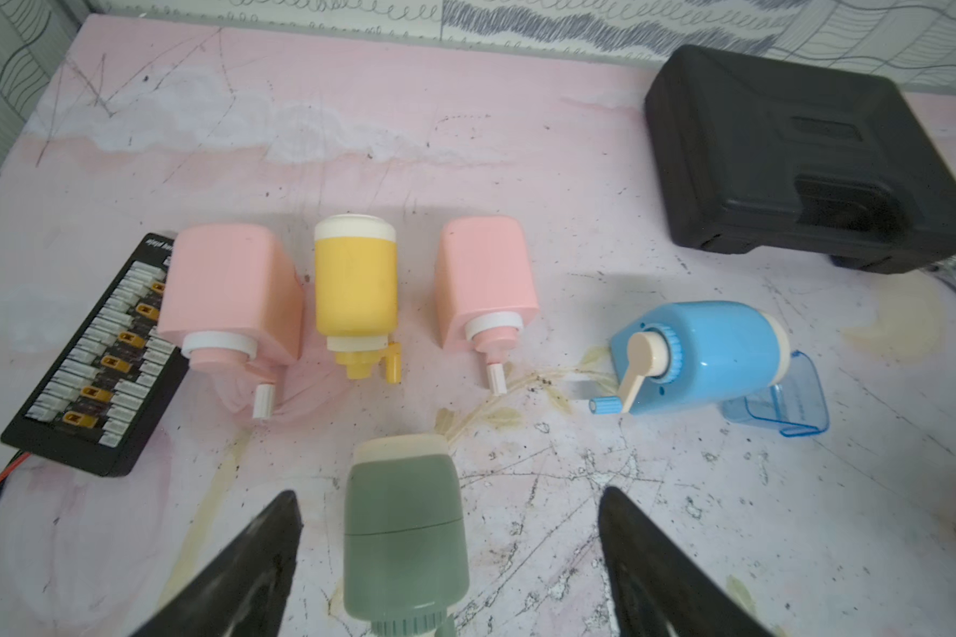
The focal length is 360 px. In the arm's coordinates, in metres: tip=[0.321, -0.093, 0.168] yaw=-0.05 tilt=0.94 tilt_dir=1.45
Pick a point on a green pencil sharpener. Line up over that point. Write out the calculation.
Green pencil sharpener: at (404, 577)
Spot straight below the gripper: (433, 506)
Error right in the picture ≈ -0.011 m
Error up in the picture ≈ -0.024 m
Picture right, in the arm's axes = (cos(yaw), sin(yaw)) = (cos(-0.05), sin(-0.05)) = (0.999, -0.050)
Picture up, in the arm's axes = (-sin(yaw), cos(yaw)) = (0.050, 0.999)
Move = error right × picture right + error up × picture up = -0.011 × (0.999, -0.050) + (-0.024) × (0.050, 0.999) = (-0.012, -0.023) m
Goal = tip + move = (0.321, -0.093) + (-0.012, -0.023) = (0.309, -0.116) m
Length of the move = √((-0.012)² + (-0.023)²) = 0.026 m
Lined up to begin with (within 0.02 m)? 0.026 ≥ 0.02, so no
